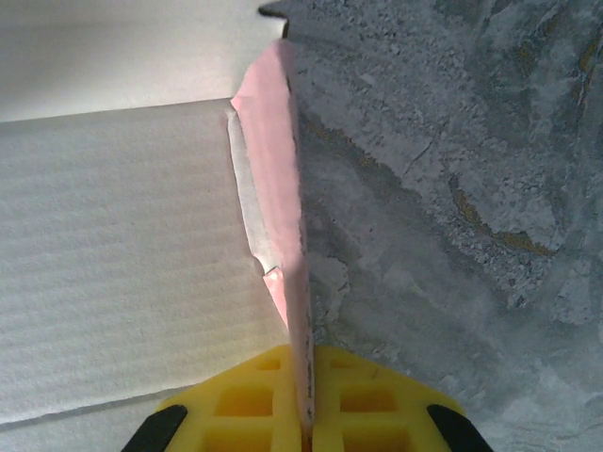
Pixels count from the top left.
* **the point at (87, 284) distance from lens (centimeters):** 8.4
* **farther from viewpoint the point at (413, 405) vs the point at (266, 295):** point at (266, 295)
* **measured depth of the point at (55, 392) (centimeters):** 8.7
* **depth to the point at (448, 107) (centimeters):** 9.0
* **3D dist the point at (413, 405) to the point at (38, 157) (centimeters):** 8.9
